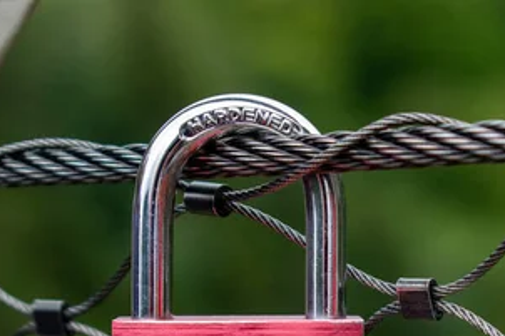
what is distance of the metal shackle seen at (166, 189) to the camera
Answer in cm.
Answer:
Along the camera's viewing axis, the metal shackle seen at (166, 189) is 33.0 centimetres out.
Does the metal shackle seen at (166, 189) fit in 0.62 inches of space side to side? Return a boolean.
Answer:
False
